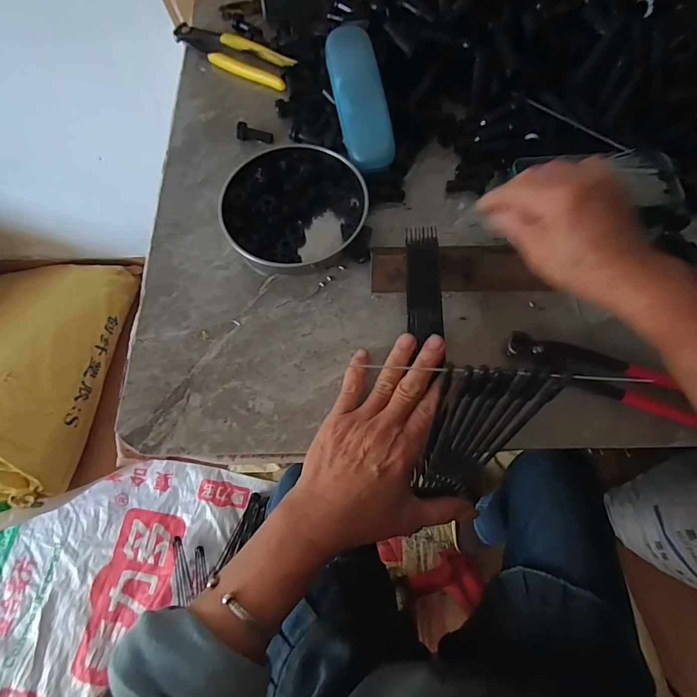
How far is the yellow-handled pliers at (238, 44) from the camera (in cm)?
48.0
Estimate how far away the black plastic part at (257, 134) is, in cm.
43.2
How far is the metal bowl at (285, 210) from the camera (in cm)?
38.7
